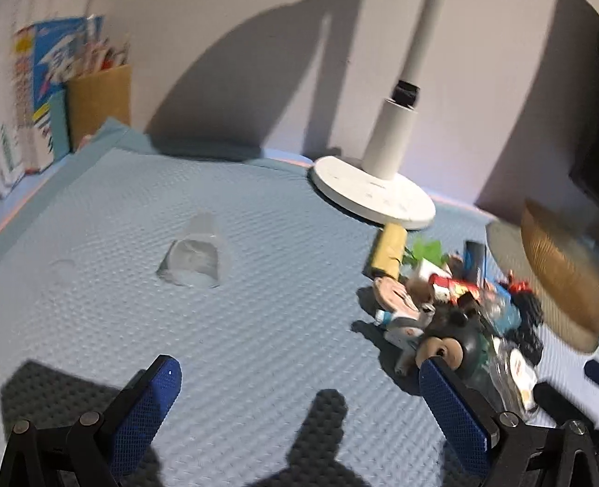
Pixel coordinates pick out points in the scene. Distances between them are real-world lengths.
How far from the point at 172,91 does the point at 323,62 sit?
0.715 feet

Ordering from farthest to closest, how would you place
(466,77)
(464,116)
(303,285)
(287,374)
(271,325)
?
1. (464,116)
2. (466,77)
3. (303,285)
4. (271,325)
5. (287,374)

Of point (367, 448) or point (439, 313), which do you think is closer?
point (367, 448)

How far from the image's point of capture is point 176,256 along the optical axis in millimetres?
189

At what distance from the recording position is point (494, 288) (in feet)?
0.731

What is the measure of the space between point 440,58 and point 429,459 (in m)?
0.457

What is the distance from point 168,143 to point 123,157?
0.069 meters

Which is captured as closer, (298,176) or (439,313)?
(439,313)

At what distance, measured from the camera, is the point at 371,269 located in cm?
21.7

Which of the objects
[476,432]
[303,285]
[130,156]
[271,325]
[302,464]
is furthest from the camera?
[130,156]

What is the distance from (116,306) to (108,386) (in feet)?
0.172

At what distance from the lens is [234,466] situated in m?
0.096

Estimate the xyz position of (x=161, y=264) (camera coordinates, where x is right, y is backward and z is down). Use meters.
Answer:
(-0.094, -0.180, 0.013)

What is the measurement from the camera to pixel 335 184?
30.1 centimetres

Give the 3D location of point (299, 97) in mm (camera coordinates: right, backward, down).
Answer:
(-1, -368, -207)

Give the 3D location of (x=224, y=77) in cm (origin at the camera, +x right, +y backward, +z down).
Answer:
(-10.3, -34.4, -23.6)

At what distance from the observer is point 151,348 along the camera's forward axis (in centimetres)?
13.2

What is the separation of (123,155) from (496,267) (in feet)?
1.550

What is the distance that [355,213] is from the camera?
284 mm

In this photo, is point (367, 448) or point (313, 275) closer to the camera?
point (367, 448)

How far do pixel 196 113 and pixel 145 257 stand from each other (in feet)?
0.930

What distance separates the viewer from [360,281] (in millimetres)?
213

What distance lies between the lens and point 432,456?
11.1 centimetres
